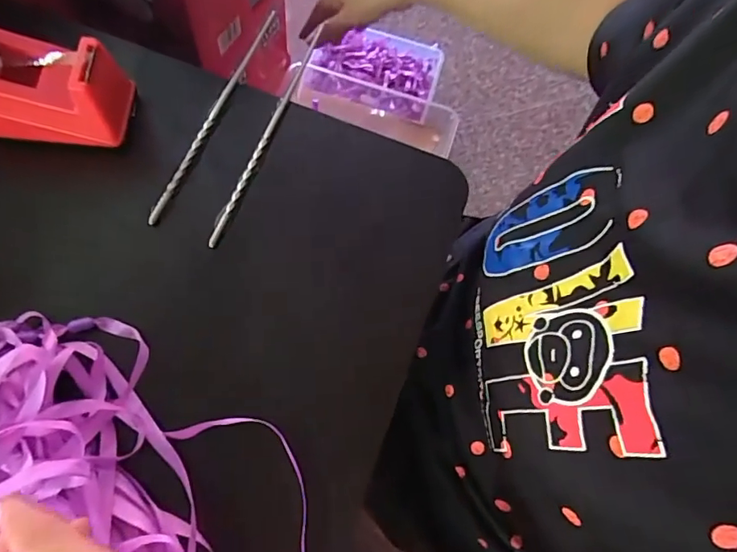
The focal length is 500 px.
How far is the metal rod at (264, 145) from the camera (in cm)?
40.2
